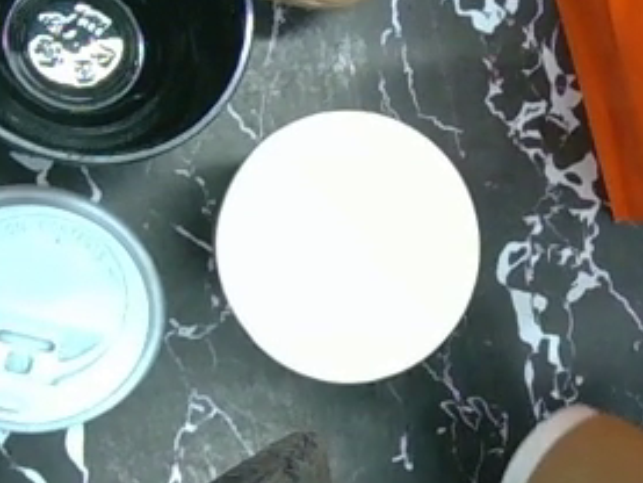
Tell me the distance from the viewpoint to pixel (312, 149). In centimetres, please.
It's about 33.3 centimetres away.
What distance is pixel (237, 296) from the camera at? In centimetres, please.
It's roughly 33.0 centimetres from the lens.
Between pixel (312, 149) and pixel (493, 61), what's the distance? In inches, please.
About 5.7 inches apart.
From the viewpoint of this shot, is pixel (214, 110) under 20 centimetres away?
No.
